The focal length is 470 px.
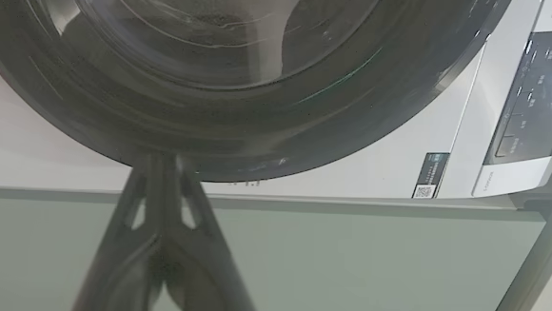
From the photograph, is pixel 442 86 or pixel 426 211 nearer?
pixel 442 86

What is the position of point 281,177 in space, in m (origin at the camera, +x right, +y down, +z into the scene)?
(0.005, 0.023, 0.520)

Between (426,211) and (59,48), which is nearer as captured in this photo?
(59,48)

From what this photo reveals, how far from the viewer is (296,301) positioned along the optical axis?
2.420ft

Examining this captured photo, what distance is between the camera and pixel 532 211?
65.0 centimetres

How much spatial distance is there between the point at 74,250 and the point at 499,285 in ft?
1.989

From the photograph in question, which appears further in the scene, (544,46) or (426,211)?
(426,211)

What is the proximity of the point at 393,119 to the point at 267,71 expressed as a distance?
0.129 metres

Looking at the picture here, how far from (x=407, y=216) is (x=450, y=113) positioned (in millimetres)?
159

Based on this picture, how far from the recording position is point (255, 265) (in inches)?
26.98

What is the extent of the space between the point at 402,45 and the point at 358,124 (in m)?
0.085

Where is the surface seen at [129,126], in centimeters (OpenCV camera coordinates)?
(-15.3, -3.1, 47.6)

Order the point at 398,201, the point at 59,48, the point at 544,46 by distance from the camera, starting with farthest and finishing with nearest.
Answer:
the point at 398,201 → the point at 544,46 → the point at 59,48

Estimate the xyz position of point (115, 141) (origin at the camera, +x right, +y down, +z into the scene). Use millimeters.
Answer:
(-170, -16, 479)

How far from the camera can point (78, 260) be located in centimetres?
66.9

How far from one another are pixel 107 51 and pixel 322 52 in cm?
21.6

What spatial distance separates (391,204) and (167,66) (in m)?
0.333

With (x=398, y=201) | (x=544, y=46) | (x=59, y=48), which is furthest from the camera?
(x=398, y=201)

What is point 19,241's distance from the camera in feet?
2.103

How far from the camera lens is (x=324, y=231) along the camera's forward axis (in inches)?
25.50

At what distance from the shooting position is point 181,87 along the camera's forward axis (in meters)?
0.489

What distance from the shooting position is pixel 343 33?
1.501 feet

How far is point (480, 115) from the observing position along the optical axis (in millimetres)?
545
